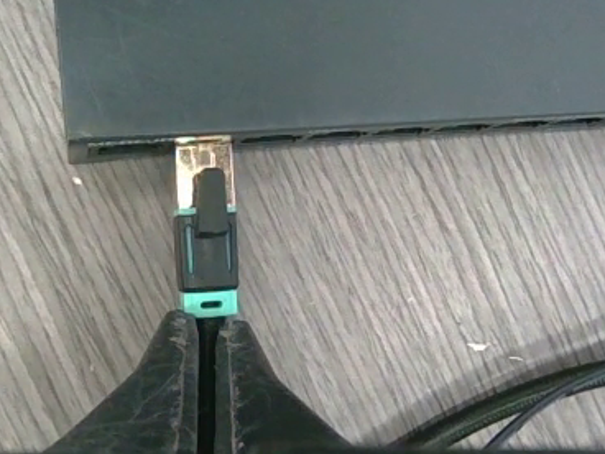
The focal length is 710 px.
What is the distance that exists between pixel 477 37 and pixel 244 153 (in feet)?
0.179

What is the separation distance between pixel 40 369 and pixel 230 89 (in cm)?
6.9

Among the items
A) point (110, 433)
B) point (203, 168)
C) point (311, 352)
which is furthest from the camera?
point (311, 352)

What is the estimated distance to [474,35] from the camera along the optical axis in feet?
0.502

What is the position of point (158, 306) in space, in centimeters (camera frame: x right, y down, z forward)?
(-3.1, 1.7, 15.0)

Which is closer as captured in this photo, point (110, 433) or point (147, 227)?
point (110, 433)

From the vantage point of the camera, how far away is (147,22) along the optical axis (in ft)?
0.434

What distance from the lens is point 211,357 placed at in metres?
0.120

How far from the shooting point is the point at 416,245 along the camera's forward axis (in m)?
0.170

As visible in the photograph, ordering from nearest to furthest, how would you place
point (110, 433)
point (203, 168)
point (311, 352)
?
point (110, 433)
point (203, 168)
point (311, 352)

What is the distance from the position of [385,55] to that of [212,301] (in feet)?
0.199

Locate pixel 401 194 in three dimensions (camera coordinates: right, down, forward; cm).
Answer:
(2.3, -0.7, 17.0)

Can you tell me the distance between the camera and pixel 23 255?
0.468 ft

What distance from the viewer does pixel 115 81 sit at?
0.428 ft

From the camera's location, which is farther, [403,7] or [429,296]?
[429,296]

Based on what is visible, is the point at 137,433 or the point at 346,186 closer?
the point at 137,433

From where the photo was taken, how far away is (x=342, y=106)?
144 mm

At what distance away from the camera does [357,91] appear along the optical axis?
145 mm

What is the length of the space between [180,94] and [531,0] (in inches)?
3.08

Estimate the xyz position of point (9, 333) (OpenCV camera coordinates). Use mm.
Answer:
(-61, 22, 141)

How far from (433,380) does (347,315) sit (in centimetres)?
2.6

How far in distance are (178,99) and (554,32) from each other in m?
0.082

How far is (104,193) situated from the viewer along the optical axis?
0.149 m
